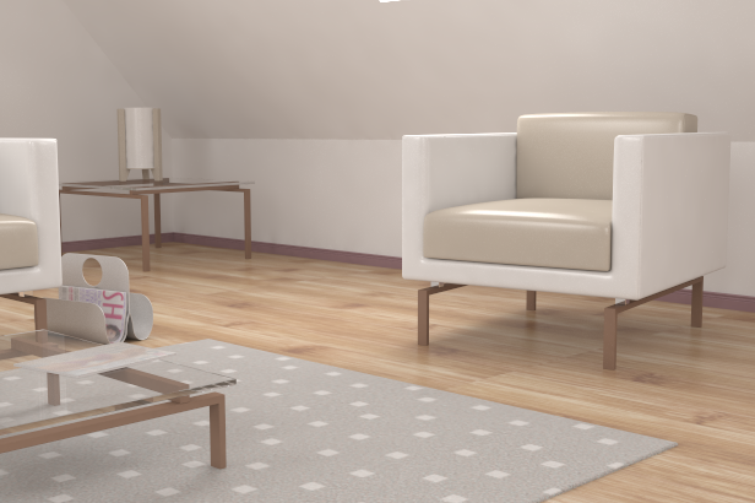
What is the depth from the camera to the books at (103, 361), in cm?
225.3
